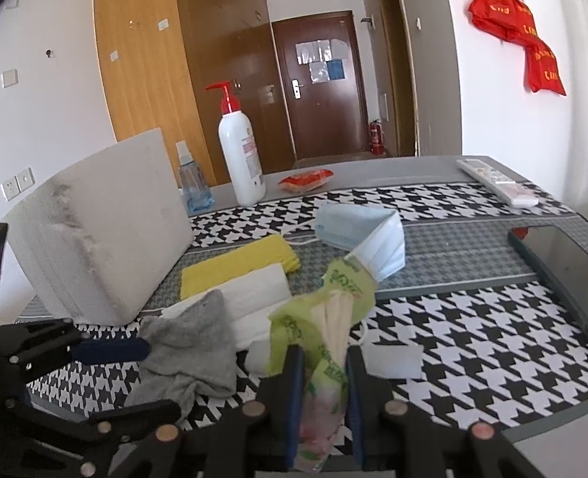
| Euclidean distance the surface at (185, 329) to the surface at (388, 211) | 18.0 cm |
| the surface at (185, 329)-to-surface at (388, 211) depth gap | 3.8 cm |
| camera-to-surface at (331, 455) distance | 11.1 cm |
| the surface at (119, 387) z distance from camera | 17.5 cm |
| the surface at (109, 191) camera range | 23.0 cm |
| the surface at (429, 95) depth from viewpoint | 146.0 cm |
